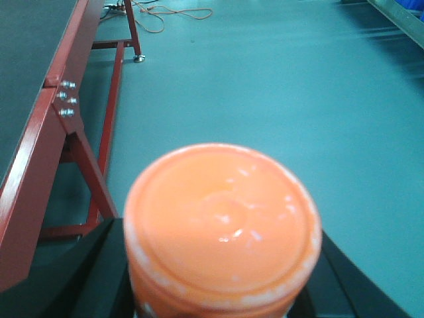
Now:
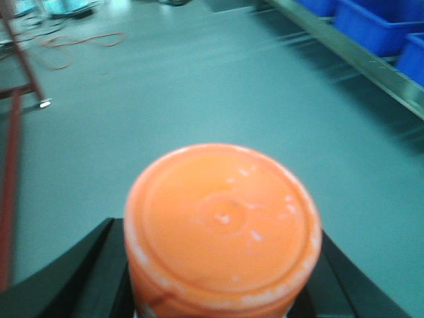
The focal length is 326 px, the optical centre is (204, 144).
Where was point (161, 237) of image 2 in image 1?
moved
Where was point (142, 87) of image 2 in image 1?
[222, 59]
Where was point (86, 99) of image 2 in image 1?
[170, 63]
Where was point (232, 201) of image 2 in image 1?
moved
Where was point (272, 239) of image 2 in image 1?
moved
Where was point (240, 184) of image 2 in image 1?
moved
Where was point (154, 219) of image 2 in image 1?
moved
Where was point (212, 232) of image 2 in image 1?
moved
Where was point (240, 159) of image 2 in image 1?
moved
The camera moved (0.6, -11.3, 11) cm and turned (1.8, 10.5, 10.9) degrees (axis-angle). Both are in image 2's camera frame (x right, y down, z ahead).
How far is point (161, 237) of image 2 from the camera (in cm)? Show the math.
In image 1: it moved, so can't triangulate
Depth ≈ 8.5 cm
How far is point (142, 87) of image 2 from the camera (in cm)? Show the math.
In image 1: (222, 59)
Lens distortion: small
With the camera's turn undone = (222, 59) rotated by (-1.8, -10.5, -10.9) degrees = (147, 73)
Parallax in y = 73 - 87 = -14 px
Pixels from centre = 73 - 144 = -71 px
Depth = (focal length * move down - pixels from centre * move ahead) / parallax = (326 * (-11.3) - (-71) * 11) / (-14) = (-3683.8 - (-781)) / (-14) = -2902.8 / (-14) = 207.3 cm
